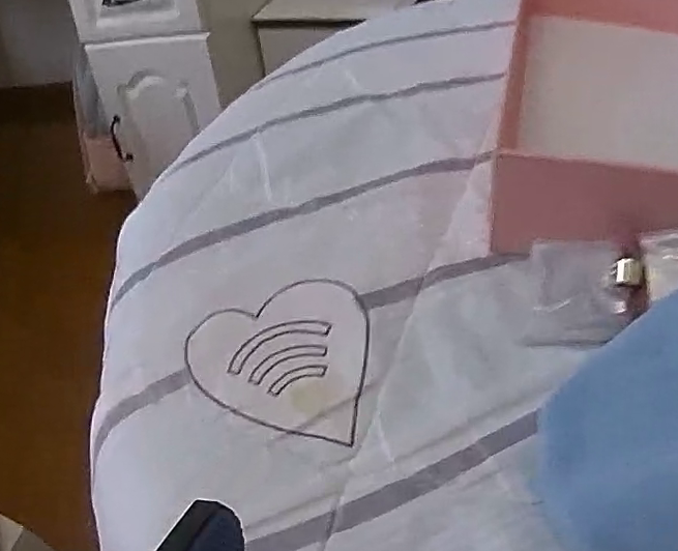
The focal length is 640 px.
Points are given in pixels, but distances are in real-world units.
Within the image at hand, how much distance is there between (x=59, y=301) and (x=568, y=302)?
141.9 cm

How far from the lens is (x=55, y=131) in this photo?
199.1 cm

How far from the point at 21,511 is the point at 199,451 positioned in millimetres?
1046

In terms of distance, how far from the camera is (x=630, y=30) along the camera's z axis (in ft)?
1.31

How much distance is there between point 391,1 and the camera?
1.21 m

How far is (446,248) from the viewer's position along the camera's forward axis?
0.882 feet

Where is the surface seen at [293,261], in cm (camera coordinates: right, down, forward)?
(-1.9, -0.6, 27.8)

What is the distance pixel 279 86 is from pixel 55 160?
172.3 centimetres

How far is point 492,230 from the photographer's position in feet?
0.85

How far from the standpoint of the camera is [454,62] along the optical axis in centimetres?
36.3

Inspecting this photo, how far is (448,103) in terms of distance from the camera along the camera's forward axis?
1.100 feet

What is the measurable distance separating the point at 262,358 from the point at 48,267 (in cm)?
144.7

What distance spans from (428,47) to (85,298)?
48.68 inches

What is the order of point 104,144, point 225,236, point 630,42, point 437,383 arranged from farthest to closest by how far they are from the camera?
point 104,144 > point 630,42 > point 225,236 > point 437,383

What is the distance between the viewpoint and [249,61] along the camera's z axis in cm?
131.4

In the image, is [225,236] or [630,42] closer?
[225,236]

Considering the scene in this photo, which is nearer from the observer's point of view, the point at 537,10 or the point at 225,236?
the point at 225,236

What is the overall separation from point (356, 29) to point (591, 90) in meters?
0.17

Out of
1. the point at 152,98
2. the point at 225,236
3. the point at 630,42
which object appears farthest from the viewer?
the point at 152,98

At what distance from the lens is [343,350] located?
245mm

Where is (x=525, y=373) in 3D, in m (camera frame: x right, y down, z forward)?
(0.065, 0.035, 0.223)

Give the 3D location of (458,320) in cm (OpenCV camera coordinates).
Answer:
(4.5, 1.7, 24.3)
